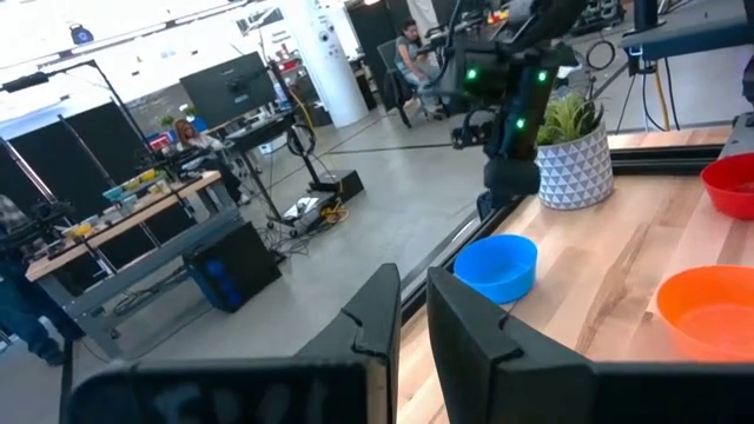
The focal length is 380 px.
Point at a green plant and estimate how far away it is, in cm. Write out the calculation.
Position in the image: (574, 113)
Opposite edges: (560, 99), (575, 138)
Size in pixels = √((575 - 560)² + (138 - 99)²) = 42 px
True size ≈ 7.1 cm
Depth = focal length × true size / size in pixels = 380 × 7.1 / 42 = 64.2 cm
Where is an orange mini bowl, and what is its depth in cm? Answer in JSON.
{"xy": [705, 296], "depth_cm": 40.3}
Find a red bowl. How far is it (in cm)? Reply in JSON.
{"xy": [728, 172], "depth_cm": 55.0}
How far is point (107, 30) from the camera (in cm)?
417.2
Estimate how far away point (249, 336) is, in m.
2.467
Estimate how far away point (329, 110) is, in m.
6.017
